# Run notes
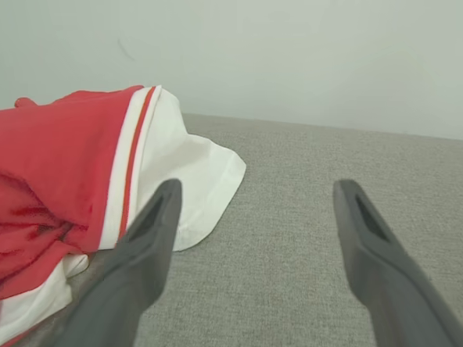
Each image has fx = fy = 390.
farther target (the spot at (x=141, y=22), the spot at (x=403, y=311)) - the spot at (x=141, y=22)
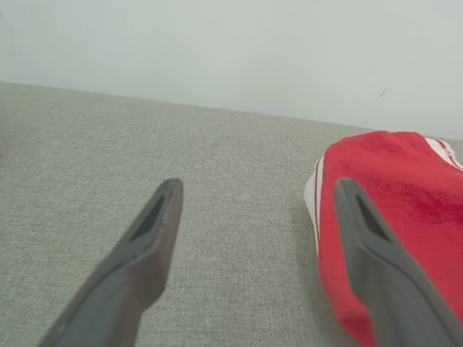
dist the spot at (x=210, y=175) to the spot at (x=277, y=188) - 2 inches
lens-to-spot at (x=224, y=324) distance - 8 inches
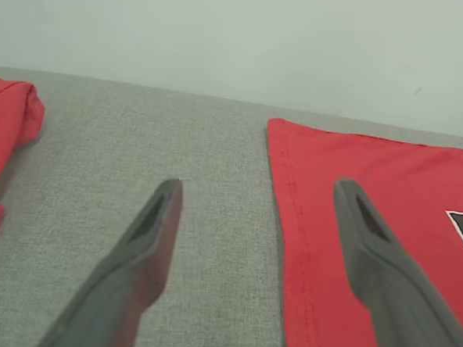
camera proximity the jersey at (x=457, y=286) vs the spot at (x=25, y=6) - the jersey at (x=457, y=286)
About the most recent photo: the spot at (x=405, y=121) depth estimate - 24 inches
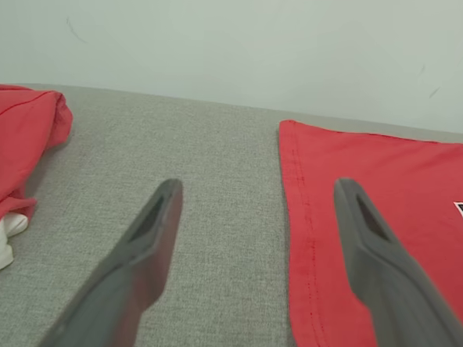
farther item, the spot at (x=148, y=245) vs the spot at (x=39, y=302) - the spot at (x=39, y=302)
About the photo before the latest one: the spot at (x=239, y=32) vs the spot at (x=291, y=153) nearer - the spot at (x=291, y=153)
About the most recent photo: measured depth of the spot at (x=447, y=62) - 21 inches
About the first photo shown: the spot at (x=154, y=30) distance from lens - 21 inches
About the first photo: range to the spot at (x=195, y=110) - 24 inches
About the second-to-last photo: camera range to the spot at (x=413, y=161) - 13 inches
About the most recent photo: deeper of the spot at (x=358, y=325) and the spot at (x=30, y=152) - the spot at (x=30, y=152)
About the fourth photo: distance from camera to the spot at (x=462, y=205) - 11 inches
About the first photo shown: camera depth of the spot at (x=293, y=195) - 12 inches
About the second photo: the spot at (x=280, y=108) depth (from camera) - 23 inches
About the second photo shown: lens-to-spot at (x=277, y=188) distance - 12 inches
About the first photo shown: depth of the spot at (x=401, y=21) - 19 inches
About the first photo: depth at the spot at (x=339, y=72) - 21 inches
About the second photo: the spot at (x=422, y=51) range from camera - 22 inches
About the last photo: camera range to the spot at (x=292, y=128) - 14 inches
